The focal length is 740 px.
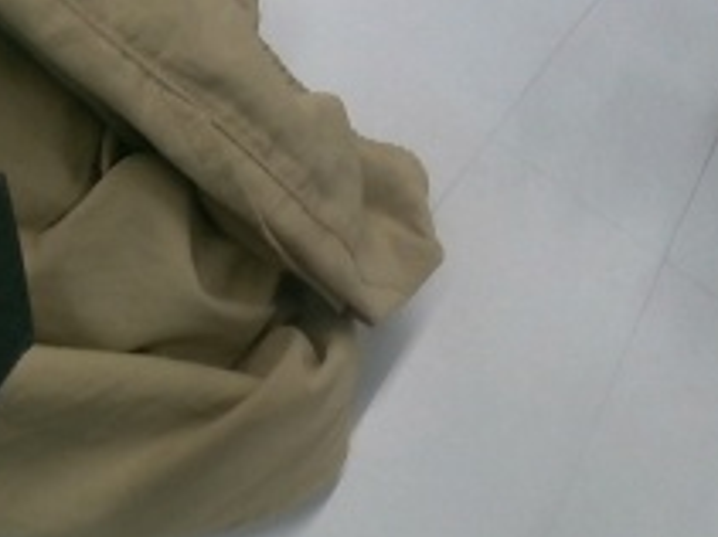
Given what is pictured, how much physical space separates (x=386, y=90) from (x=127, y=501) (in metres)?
0.21

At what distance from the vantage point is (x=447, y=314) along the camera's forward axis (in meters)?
0.27

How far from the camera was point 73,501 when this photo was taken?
16.1 cm

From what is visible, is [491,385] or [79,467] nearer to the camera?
[79,467]

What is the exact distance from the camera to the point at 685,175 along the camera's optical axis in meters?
0.36

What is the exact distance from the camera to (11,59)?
0.497ft

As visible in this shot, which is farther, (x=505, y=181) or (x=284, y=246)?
(x=505, y=181)

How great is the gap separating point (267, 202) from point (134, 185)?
0.03m

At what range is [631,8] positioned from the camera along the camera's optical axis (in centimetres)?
41.9

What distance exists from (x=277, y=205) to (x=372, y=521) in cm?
10.6

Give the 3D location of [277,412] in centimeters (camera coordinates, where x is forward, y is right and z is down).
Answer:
(17.1, -1.9, 3.3)

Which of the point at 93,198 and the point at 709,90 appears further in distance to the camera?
the point at 709,90

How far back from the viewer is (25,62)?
0.15 metres

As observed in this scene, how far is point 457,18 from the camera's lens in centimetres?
36.4

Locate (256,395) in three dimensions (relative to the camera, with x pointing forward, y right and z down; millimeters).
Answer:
(167, -23, 29)

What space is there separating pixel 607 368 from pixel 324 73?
165 mm

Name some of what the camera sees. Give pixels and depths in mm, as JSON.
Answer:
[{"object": "garment", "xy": [117, 202], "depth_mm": 154}]

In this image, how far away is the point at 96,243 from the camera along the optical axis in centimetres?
15.4
